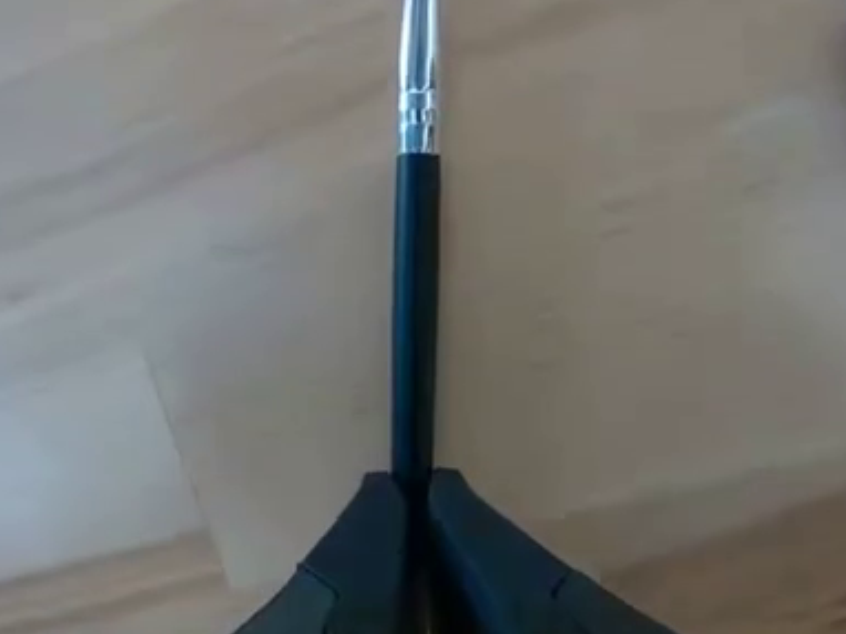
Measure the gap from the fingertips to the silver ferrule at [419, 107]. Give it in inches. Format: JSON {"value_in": 2.3}
